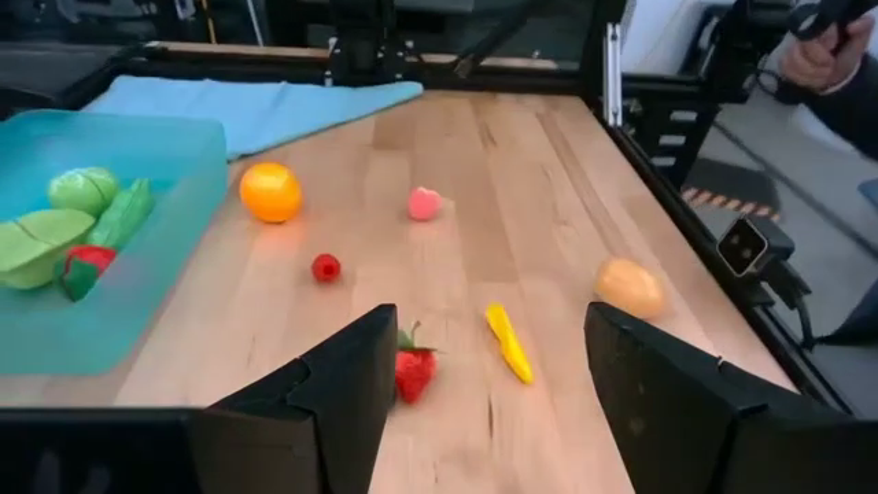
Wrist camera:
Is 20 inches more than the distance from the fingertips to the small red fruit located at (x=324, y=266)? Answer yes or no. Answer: yes
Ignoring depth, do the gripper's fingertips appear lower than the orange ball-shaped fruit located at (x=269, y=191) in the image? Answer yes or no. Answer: yes
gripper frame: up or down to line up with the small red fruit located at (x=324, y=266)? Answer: down
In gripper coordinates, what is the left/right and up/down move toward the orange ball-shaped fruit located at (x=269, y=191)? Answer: 6.7 inches to the left, 1.2 inches down
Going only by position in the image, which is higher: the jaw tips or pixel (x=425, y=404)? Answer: the jaw tips
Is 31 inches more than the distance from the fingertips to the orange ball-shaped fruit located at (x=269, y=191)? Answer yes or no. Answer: yes
